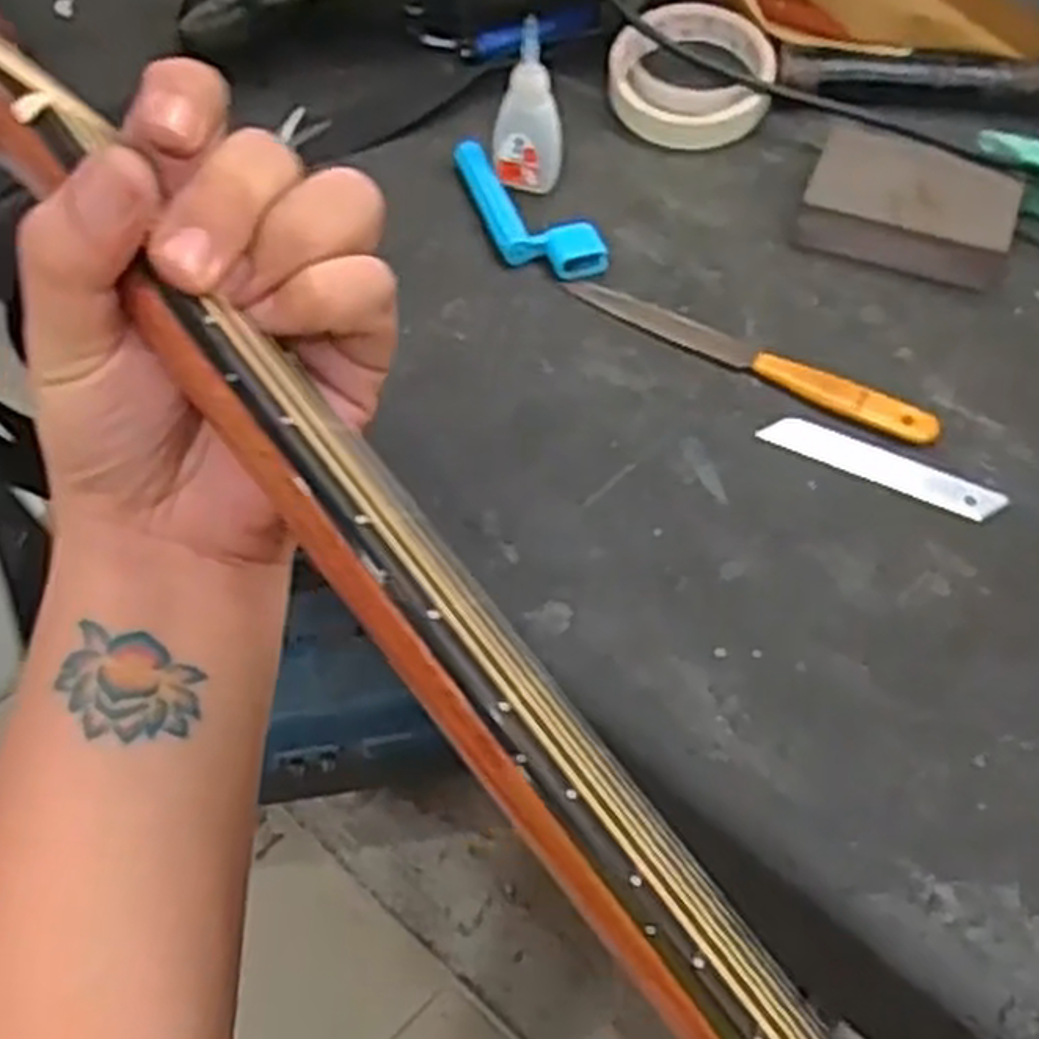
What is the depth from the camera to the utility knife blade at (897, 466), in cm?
51.5
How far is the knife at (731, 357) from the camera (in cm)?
54.7
